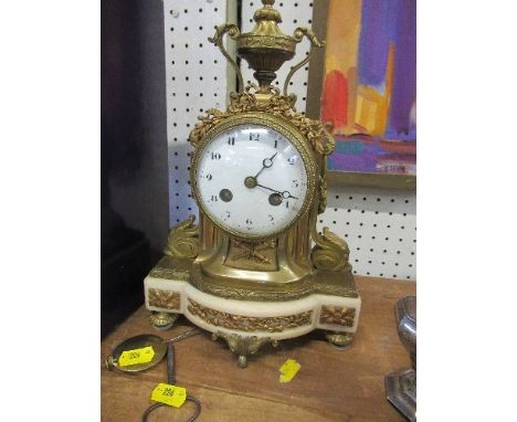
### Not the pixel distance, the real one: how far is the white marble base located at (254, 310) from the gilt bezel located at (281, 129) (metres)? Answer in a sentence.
The segment joining the white marble base located at (254, 310) and the gilt bezel located at (281, 129) has a length of 0.159 m.

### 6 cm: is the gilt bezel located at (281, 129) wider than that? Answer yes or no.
yes

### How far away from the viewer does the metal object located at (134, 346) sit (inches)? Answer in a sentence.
The metal object located at (134, 346) is at a depth of 18.0 in.

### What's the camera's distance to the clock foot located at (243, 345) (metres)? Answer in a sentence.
In this image, the depth of the clock foot located at (243, 345) is roughly 0.439 m.

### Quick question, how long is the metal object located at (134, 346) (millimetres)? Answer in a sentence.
In the real world, the longest dimension of the metal object located at (134, 346) is about 57 mm.

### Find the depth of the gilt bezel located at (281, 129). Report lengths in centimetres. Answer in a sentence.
The distance from the camera to the gilt bezel located at (281, 129) is 43.2 cm.

